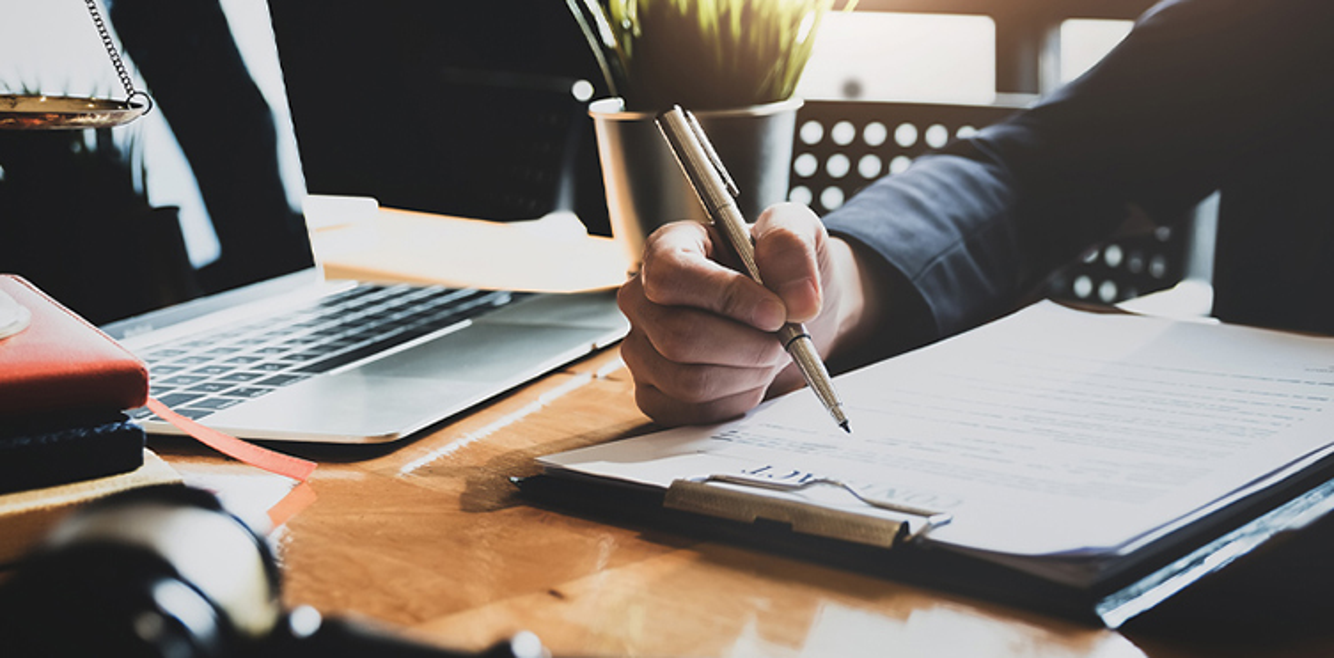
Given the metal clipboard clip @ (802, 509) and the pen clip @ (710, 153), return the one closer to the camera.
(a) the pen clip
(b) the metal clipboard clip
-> (b) the metal clipboard clip
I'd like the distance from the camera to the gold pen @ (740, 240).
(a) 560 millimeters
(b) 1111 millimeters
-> (a) 560 millimeters
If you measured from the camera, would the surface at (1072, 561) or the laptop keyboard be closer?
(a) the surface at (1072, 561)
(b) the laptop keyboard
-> (a) the surface at (1072, 561)
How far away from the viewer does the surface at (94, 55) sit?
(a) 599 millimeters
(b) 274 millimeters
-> (a) 599 millimeters
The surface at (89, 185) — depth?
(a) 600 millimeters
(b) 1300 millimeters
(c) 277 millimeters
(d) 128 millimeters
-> (a) 600 millimeters
